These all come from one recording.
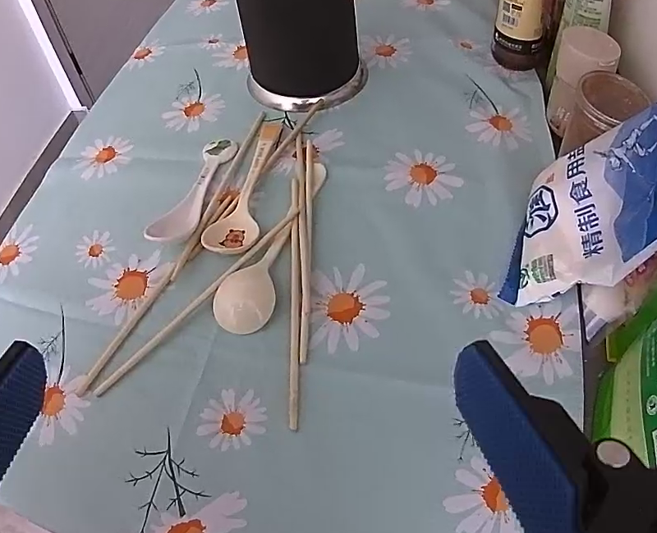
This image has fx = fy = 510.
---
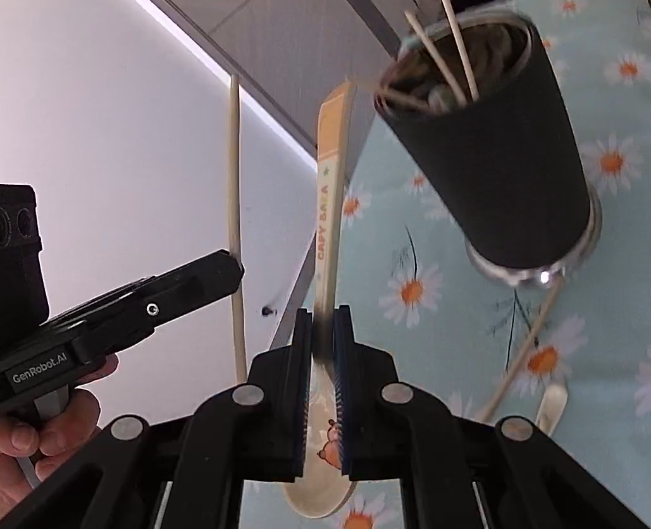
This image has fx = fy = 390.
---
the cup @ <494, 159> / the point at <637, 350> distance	6.3 inches.
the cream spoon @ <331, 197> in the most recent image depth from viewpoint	4.9 inches.
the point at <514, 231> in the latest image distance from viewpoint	9.0 inches.
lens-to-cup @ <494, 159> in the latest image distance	7.2 inches.
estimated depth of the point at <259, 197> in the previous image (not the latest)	15.6 inches.
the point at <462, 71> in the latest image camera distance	8.8 inches.
